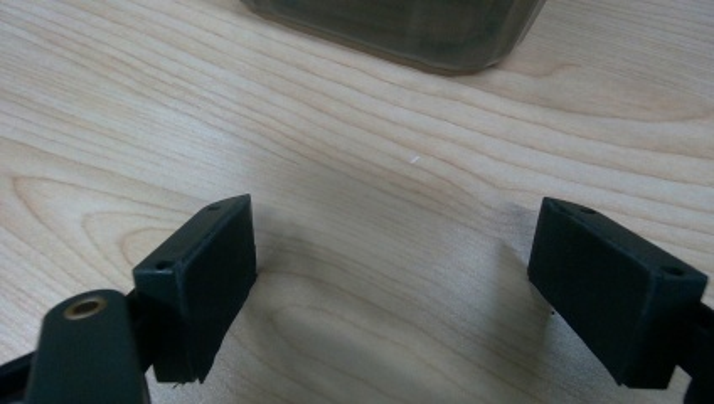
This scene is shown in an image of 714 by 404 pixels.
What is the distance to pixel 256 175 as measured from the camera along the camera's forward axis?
0.117 meters

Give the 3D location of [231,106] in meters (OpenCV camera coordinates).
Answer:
(-0.044, -0.035, 0.131)

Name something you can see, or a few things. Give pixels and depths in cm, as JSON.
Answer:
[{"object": "white lidded container", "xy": [404, 26], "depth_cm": 13.5}]

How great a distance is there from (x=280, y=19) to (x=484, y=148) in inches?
3.96

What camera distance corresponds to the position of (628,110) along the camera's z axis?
0.422 feet

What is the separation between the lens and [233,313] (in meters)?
0.081

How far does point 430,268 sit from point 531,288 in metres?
0.028

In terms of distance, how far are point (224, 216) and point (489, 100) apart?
10.1cm

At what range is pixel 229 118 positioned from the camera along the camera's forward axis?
12.8 cm

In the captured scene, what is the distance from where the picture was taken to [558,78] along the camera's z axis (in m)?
0.136

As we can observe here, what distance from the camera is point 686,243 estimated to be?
0.105m

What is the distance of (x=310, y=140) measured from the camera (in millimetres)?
123

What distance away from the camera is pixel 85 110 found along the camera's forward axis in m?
0.130

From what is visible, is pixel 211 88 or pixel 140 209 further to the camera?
pixel 211 88

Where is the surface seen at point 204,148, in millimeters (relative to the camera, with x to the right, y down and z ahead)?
(-51, -18, 122)

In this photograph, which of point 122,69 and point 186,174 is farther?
point 122,69

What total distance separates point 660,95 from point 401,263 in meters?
0.117

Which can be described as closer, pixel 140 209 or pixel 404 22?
pixel 140 209
